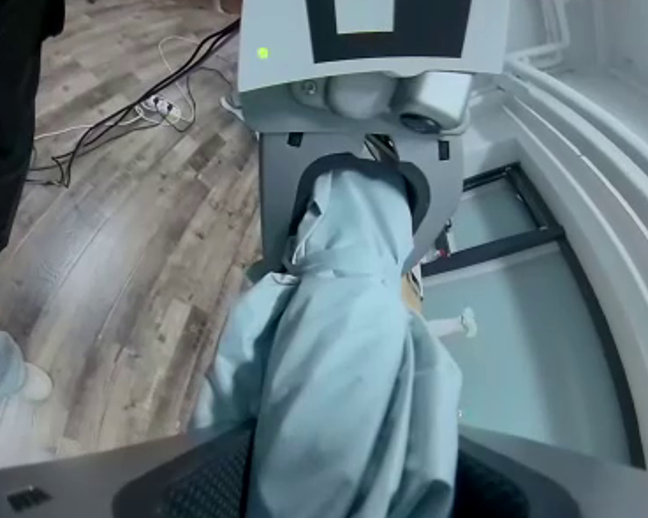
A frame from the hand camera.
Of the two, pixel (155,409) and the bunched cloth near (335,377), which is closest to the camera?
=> bunched cloth near (335,377)
